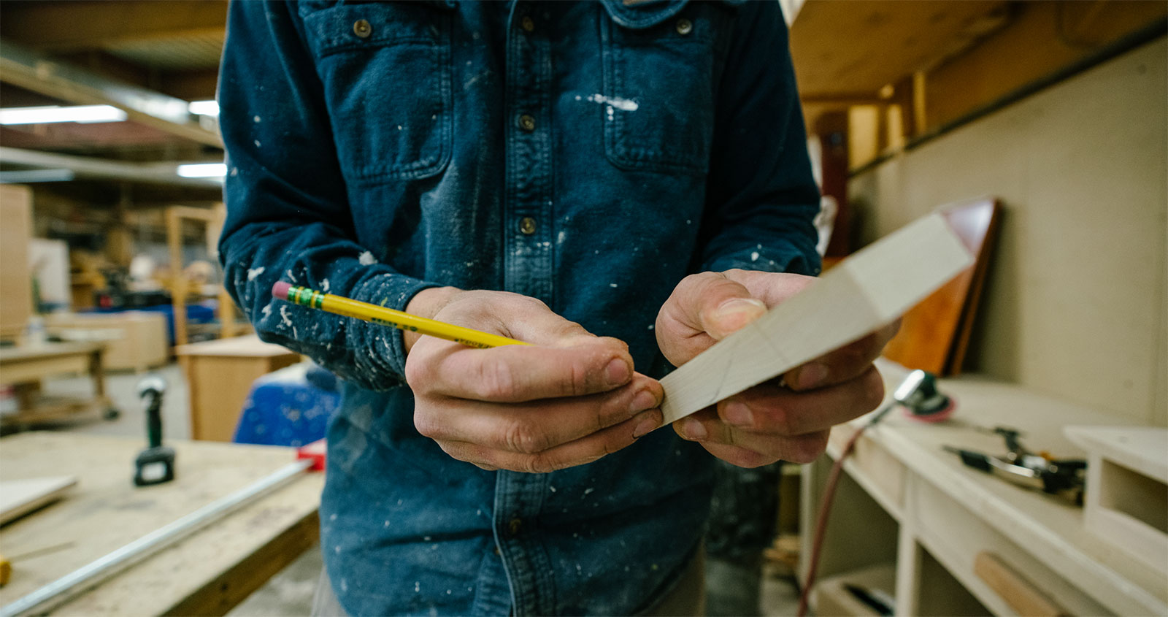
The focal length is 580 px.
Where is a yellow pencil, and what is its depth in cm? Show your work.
Location: (389, 315)
Opposite edges: (272, 288), (527, 344)
Apparent size = sqrt((527 - 272)^2 + (344 - 288)^2) = 261 px
Real size ≈ 13.9 cm
Distance = focal length * real size / apparent size = 580 * 13.9 / 261 = 30.9 cm
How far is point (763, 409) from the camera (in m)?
0.304
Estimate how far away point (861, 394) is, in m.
0.305
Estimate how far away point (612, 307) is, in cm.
39.2
